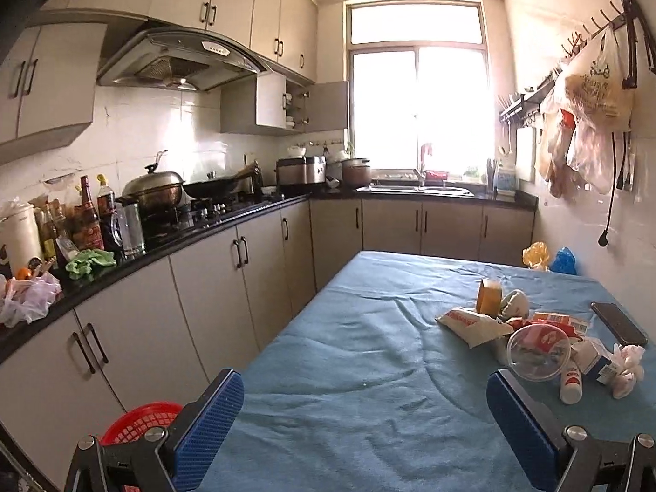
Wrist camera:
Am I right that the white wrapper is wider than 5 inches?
nope
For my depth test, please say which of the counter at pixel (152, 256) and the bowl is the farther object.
Of the counter and the bowl, the one sitting further away is the counter.
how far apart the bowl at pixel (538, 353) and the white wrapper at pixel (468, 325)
Between the bowl and the white wrapper, the distance is 4.3 inches.
